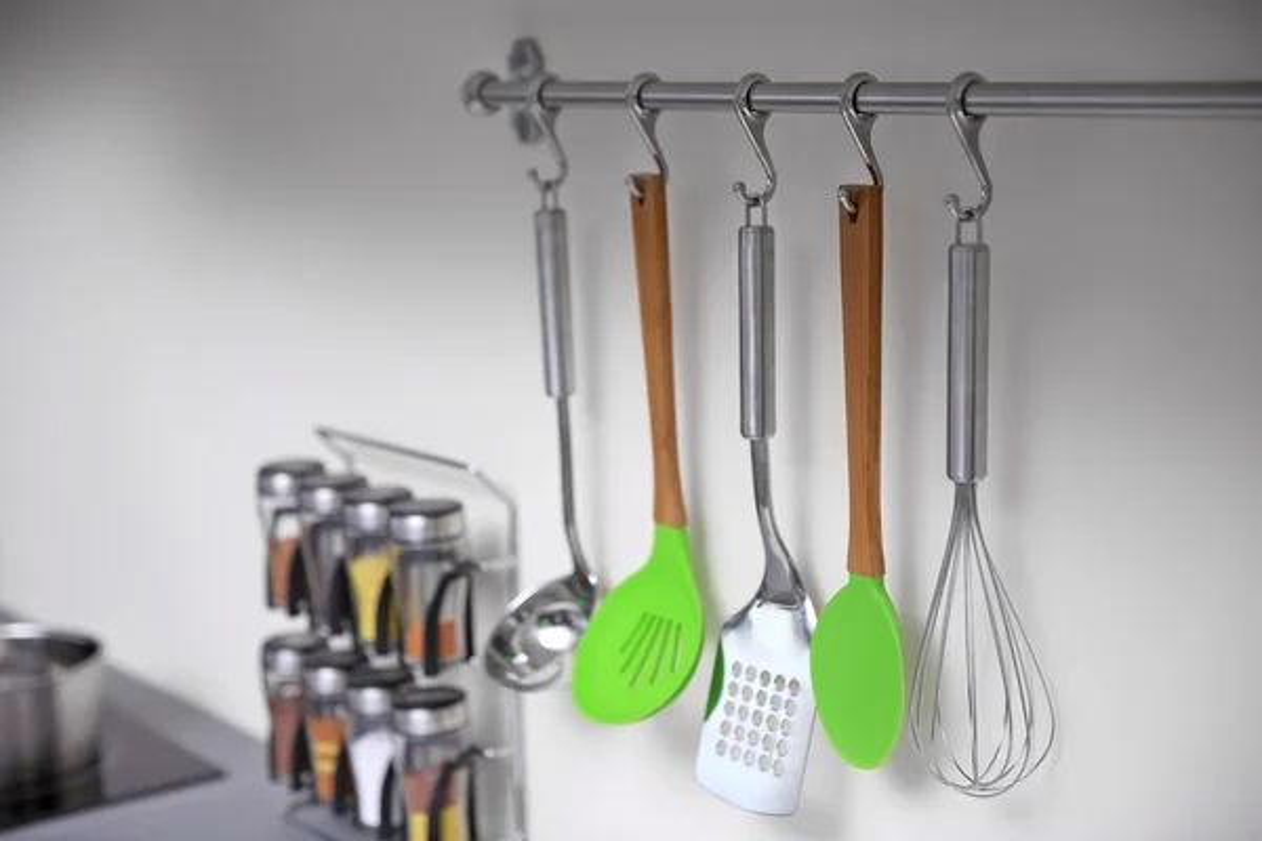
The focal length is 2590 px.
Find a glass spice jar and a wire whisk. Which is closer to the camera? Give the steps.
Glass spice jar: pixel (432, 583), depth ≈ 161.4 cm
Wire whisk: pixel (970, 596), depth ≈ 131.8 cm
Comparison: 131.8 < 161.4
Closer: wire whisk
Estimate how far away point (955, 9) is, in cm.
128.8
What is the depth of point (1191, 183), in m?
1.207
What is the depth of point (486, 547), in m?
1.686
